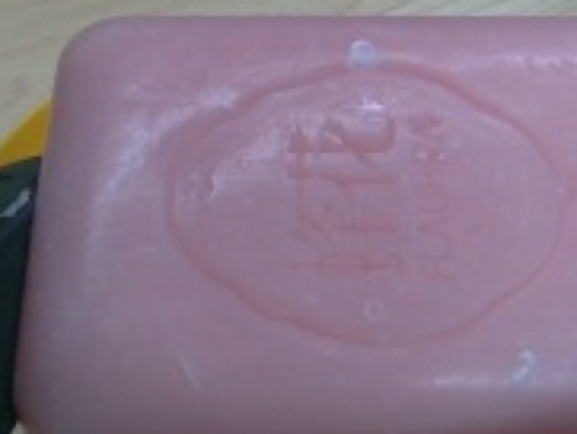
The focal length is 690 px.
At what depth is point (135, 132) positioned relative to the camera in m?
0.079

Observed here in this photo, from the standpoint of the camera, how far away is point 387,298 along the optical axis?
0.075 metres

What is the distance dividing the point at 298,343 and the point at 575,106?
1.69 inches

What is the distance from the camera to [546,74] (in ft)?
0.269

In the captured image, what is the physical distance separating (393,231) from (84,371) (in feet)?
0.118

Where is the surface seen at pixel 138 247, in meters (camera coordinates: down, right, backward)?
(0.003, -0.016, -0.077)

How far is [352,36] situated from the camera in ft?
0.269

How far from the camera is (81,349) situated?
0.074 meters

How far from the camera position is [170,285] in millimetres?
76

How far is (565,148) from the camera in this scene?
0.263ft

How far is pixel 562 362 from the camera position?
74mm

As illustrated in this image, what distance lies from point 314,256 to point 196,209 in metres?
0.014

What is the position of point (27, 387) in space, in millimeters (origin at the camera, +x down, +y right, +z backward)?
(18, -28, -75)

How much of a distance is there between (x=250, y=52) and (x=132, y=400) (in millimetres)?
41

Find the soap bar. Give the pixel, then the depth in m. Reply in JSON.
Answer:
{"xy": [371, 250], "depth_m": 0.076}
